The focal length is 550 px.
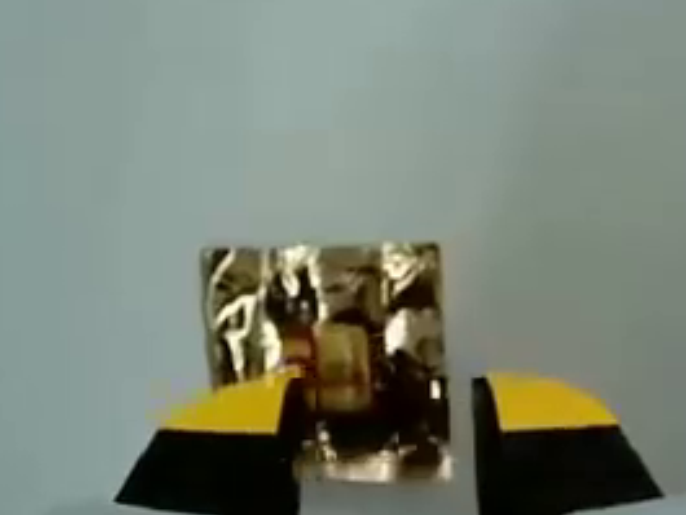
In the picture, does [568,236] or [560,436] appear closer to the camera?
[560,436]

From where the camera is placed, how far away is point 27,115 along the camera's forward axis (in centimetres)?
15.1

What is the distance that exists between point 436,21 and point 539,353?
93 millimetres

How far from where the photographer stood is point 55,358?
14.9 cm

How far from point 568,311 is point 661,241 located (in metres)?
0.03

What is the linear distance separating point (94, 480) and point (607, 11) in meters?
0.21

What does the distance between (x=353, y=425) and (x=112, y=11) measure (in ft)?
0.45

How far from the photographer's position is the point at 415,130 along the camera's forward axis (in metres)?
0.14

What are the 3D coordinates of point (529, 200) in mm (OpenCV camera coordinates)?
(48, -14, 135)

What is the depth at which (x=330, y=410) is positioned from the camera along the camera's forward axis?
130 millimetres

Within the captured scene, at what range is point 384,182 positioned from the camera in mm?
139

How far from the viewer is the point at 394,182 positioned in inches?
5.47

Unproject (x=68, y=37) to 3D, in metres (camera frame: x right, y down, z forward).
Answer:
(-0.089, -0.066, 0.150)

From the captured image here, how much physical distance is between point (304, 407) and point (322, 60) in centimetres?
8.9

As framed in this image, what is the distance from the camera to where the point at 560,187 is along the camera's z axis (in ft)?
0.44

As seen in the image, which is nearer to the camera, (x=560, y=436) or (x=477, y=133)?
(x=560, y=436)

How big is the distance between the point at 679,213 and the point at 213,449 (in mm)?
128

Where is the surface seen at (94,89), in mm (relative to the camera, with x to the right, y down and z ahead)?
(-76, -48, 148)

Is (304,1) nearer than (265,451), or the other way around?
(265,451)

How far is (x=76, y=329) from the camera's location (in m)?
0.15

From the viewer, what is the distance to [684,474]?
0.13 metres
